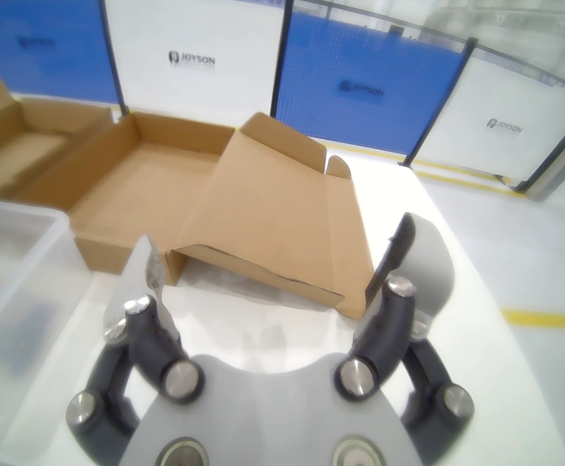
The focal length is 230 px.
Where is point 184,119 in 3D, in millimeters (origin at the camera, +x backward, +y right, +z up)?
(-441, -199, 227)

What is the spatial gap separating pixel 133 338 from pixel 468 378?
1.196ft

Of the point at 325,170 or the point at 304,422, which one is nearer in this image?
the point at 304,422

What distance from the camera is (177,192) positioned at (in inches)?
15.49

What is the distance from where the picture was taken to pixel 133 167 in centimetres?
41.8

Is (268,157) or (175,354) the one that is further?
(268,157)

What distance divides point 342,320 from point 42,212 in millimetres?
343

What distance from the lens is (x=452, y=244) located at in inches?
17.02

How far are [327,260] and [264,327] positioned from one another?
12.9 cm

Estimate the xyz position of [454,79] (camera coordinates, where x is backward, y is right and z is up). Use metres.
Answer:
(-1.978, 1.564, 1.389)

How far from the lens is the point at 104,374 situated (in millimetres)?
70

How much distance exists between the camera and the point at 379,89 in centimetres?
204.4

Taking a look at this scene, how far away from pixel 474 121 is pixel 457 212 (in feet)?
3.34

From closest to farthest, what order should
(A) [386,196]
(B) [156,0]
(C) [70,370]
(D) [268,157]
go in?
1. (C) [70,370]
2. (D) [268,157]
3. (A) [386,196]
4. (B) [156,0]

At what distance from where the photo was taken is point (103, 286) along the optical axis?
0.871 feet

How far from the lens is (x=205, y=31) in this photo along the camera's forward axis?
5.717 ft

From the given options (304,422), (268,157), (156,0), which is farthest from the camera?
(156,0)

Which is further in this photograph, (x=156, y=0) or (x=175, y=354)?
(x=156, y=0)

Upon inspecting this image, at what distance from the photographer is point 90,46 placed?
1790 millimetres

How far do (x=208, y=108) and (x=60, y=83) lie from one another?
149.2 cm

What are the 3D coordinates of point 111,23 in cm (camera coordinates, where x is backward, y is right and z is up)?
(-167.9, -144.4, 176.7)

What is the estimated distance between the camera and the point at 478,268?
1699mm

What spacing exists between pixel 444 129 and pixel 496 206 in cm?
96.5
